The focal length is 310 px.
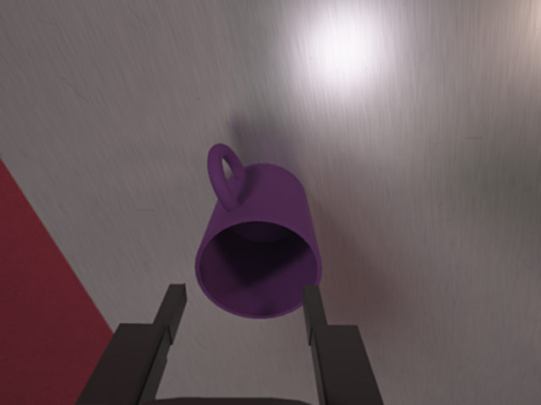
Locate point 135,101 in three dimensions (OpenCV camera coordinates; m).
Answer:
(-0.109, -0.082, 0.249)

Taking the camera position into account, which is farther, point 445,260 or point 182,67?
point 445,260

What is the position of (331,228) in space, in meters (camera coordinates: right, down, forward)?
(0.060, 0.025, 0.299)

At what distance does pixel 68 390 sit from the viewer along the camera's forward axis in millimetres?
1514

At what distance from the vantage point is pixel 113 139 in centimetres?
26.3

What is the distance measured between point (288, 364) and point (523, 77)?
14.89 inches

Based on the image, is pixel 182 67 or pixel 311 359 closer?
pixel 182 67

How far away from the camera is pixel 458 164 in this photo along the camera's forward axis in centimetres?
26.9

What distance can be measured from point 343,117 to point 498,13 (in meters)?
0.126

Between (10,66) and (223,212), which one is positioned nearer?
(223,212)

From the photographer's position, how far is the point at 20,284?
1225mm

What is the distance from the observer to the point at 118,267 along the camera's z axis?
0.322 m

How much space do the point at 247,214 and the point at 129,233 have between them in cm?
17.4

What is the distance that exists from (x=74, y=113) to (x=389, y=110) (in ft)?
0.847

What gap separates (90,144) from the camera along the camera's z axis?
0.265m

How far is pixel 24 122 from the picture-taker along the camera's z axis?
257 mm

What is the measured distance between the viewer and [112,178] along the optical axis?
0.278 m
